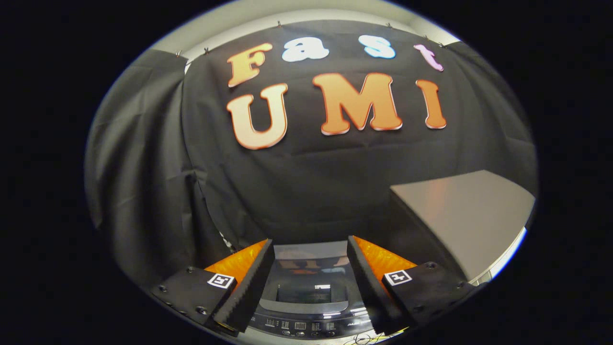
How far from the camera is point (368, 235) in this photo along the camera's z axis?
0.742 meters

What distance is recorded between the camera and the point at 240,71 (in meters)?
0.605

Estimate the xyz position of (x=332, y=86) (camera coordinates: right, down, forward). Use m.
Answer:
(0.096, -0.466, 0.570)

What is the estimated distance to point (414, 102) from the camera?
53.9cm

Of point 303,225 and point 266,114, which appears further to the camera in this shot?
point 303,225

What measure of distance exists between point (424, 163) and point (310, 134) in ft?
1.862

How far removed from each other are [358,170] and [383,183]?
139 mm

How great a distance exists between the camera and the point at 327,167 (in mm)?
671

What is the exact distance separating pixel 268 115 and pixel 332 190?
0.489 m

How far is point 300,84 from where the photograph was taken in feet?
1.939

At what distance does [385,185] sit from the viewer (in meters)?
0.663

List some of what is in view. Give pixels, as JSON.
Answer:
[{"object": "control panel", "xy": [300, 327]}, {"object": "washing machine", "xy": [306, 306]}]

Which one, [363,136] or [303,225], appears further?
[303,225]

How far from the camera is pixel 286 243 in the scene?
2.683ft

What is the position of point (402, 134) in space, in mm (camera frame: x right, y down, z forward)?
(409, -225, 592)

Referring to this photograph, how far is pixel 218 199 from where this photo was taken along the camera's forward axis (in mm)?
766

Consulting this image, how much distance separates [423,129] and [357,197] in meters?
0.500
